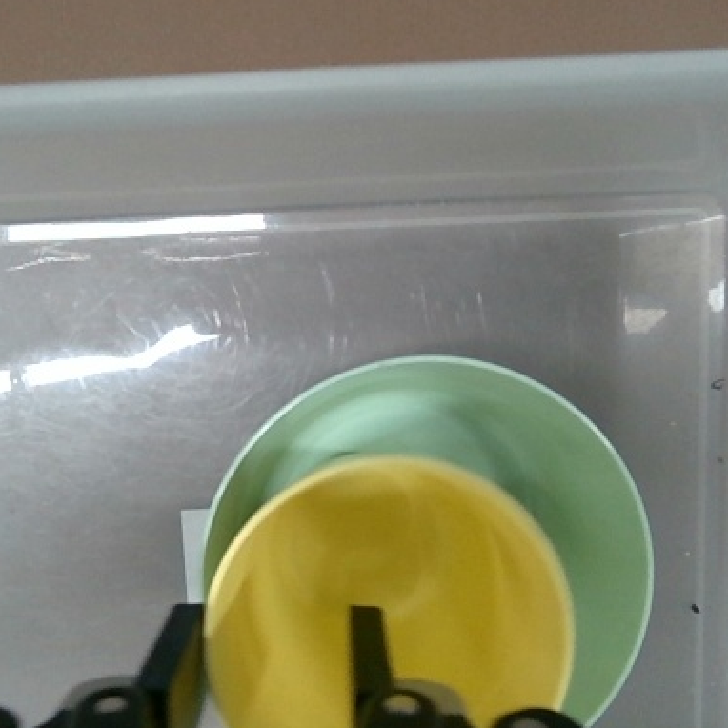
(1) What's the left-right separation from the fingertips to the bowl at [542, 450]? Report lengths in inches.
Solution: I need to move sideways to line up with the bowl at [542, 450], and the move is 3 inches right.
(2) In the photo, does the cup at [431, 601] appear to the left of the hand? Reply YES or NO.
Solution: NO
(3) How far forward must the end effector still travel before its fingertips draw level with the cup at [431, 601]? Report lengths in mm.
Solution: The approach depth from the fingertips to the cup at [431, 601] is about 40 millimeters.
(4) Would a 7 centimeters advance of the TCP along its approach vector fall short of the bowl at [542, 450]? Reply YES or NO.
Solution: NO
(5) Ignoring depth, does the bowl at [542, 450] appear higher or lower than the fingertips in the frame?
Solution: The bowl at [542, 450] is higher in the frame.
